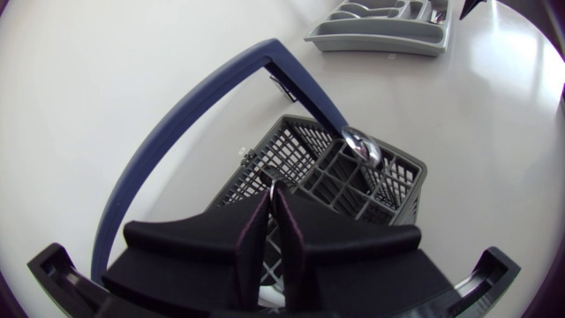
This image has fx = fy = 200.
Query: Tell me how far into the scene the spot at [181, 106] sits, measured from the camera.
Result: 0.078 m
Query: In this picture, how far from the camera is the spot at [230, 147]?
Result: 0.480 m
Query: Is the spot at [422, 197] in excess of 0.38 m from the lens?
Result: no
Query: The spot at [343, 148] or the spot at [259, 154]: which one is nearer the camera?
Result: the spot at [343, 148]
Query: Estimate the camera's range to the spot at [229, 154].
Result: 0.461 m
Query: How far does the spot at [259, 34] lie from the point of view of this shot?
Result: 0.686 m
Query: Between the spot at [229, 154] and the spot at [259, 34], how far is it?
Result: 0.498 m
